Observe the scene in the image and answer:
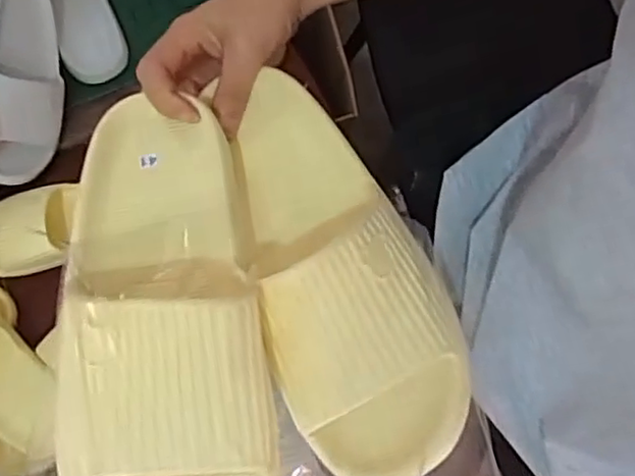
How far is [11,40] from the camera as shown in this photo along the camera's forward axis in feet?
2.769

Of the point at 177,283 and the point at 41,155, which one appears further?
the point at 41,155

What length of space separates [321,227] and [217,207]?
0.064 meters

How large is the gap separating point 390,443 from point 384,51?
0.616 meters

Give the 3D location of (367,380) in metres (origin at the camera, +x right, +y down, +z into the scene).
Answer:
(0.025, 0.072, 0.340)

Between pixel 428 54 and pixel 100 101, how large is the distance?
44.7 cm

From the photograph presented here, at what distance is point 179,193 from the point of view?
38.7cm

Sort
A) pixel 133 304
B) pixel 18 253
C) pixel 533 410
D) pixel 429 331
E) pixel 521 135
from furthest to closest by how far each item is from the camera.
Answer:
pixel 18 253 → pixel 521 135 → pixel 533 410 → pixel 429 331 → pixel 133 304

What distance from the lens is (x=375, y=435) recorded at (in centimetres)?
35.2

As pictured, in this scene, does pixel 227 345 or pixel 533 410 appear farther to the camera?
pixel 533 410

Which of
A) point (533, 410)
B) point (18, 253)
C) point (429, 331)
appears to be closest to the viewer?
point (429, 331)

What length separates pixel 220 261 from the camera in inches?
14.61

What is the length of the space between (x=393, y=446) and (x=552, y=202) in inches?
5.97

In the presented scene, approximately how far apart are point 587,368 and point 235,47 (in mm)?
280

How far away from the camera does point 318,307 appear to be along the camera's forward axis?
0.328m

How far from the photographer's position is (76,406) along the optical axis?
315mm

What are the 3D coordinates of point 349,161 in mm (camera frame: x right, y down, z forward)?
(19, -47, 412)

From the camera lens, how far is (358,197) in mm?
404

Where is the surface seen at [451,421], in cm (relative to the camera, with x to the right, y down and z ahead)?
(7.2, 9.9, 36.3)

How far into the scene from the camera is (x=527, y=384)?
1.313 ft

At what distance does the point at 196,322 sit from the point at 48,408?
58.3cm

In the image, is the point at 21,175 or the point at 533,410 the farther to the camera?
the point at 21,175

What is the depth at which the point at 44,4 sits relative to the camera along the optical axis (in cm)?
87.6
